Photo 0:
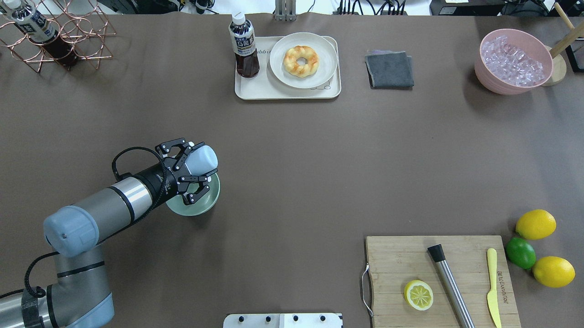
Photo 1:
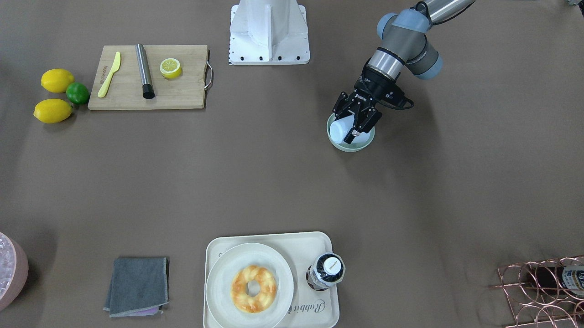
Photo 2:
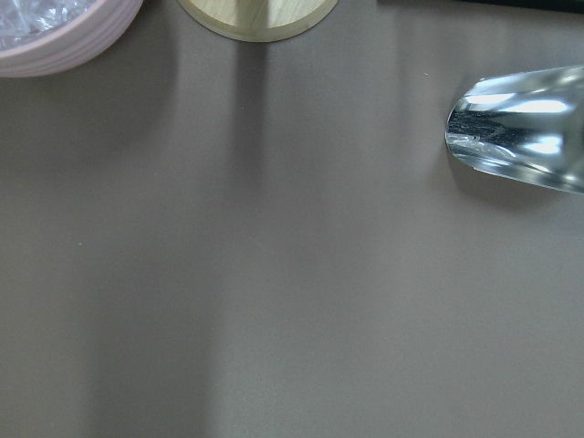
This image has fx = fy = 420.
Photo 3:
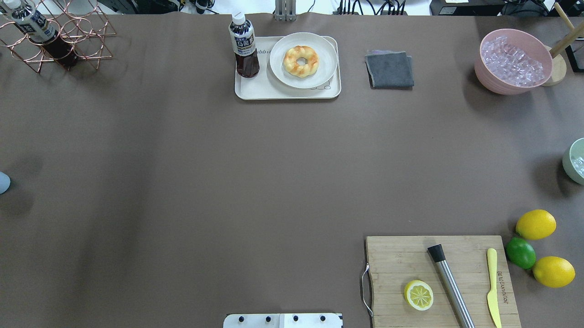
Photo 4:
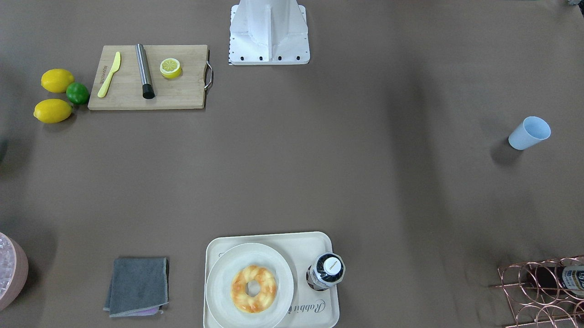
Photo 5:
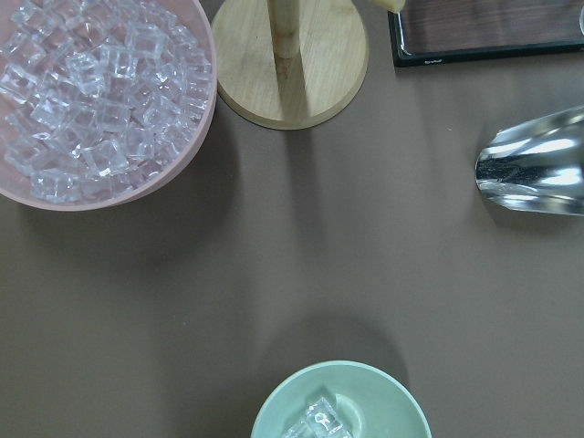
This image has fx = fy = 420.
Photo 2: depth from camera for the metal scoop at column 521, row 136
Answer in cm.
31.2 centimeters.

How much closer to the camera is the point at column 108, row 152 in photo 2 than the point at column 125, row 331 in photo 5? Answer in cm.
5.2 centimeters.

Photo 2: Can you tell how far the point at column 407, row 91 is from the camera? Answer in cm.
33.3 centimeters.

